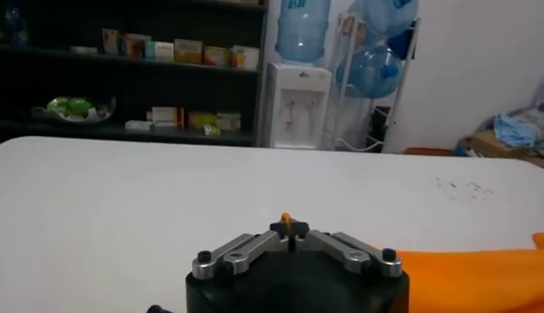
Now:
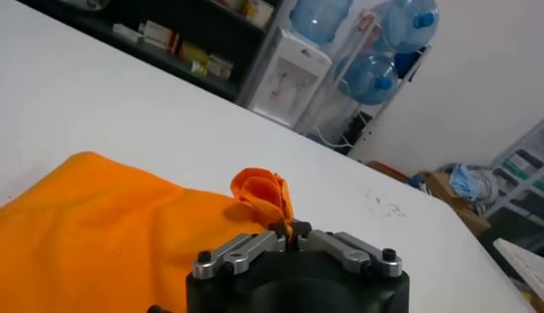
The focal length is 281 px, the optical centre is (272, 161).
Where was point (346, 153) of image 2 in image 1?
[379, 151]
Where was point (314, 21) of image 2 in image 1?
[300, 44]
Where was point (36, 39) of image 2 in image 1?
[78, 163]
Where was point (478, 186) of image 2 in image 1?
[530, 130]
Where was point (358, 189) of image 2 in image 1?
[428, 182]
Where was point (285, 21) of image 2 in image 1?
[273, 56]
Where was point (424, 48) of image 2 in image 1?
[414, 22]
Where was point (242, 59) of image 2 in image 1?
[247, 105]
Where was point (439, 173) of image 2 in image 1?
[481, 132]
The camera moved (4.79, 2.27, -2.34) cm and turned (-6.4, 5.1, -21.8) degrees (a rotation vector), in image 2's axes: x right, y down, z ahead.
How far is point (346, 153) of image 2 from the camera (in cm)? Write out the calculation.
In image 1: (379, 151)
Lens distortion: small
Corrected for the turn = (379, 151) rotated by (6.4, -5.1, 21.8) degrees = (354, 156)
Parallax in x = 354 - 346 = 8 px, too small to triangulate
Depth ≈ 180.4 cm
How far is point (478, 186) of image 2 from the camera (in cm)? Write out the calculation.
In image 1: (530, 130)
Lens distortion: small
Corrected for the turn = (530, 130) rotated by (6.4, -5.1, 21.8) degrees = (487, 189)
Parallax in x = 487 - 478 = 9 px, too small to triangulate
Depth ≈ 209.8 cm
